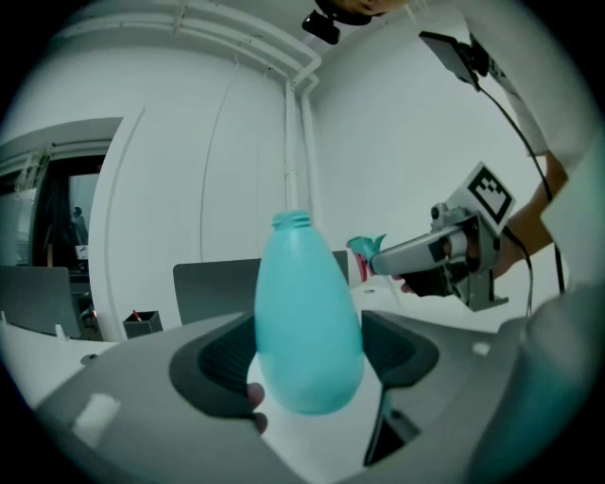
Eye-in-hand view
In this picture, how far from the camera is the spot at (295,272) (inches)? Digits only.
3.5
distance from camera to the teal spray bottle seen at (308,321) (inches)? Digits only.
3.1
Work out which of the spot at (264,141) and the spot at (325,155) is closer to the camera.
spot at (264,141)
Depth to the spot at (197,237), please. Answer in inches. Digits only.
22.9
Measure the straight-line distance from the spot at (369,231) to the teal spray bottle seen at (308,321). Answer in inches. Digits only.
36.2
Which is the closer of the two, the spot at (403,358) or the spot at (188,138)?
spot at (403,358)
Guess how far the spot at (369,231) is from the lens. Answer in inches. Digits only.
35.0
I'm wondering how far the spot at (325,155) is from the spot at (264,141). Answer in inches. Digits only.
22.5
